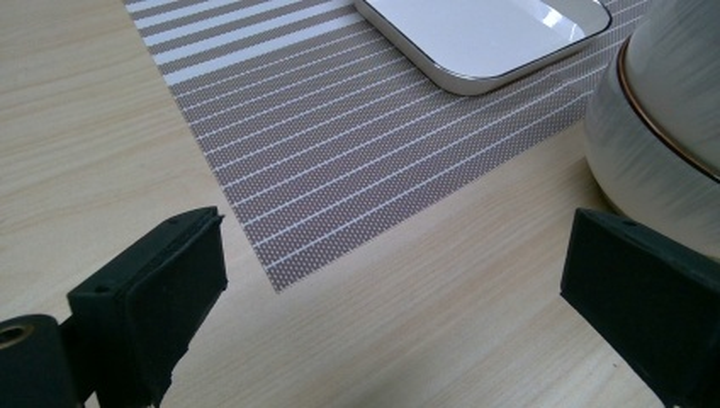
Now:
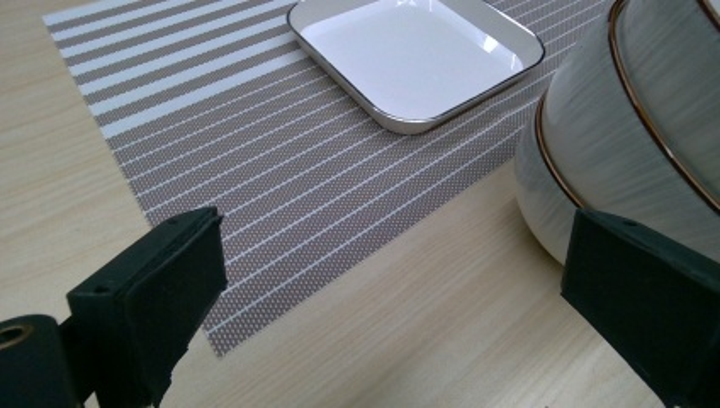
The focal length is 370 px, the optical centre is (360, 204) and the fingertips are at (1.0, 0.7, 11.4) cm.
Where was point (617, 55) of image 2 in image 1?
out of view
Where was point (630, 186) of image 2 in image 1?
out of view
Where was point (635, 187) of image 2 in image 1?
out of view
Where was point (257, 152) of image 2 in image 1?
[314, 104]
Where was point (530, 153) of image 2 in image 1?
[609, 102]
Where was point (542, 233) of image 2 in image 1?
[614, 188]
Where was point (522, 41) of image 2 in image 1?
[586, 10]
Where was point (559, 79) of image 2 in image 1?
[646, 23]
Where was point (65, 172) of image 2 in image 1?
[130, 114]
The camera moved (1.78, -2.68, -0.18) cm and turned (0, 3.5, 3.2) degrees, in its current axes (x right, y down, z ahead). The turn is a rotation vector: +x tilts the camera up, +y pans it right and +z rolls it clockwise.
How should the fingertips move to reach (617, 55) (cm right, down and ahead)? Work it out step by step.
In image 1: out of view, so can't triangulate
Depth by eye ≈ 11.9 cm
Right of the camera = (x - centre x) * depth / focal length = (617 - 360) * 11.9 / 370 = 8.3 cm
Down from the camera = (y - centre y) * depth / focal length = (55 - 204) * 11.9 / 370 = -4.8 cm
Offset = (right, down, depth) - fingertips = (8.3, -4.8, 11.9) - (1.0, 0.7, 11.4) = (7.3, -5.5, 0.5) cm
Between the fingers? no
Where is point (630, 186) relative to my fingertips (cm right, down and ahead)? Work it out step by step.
In image 1: out of view, so can't triangulate
Depth by eye ≈ 12.1 cm
Right of the camera ≈ 9.0 cm
Down from the camera ≈ -0.6 cm
Offset = (right, down, depth) - fingertips = (9.0, -0.6, 12.1) - (1.0, 0.7, 11.4) = (8.0, -1.3, 0.7) cm
Between the fingers? no
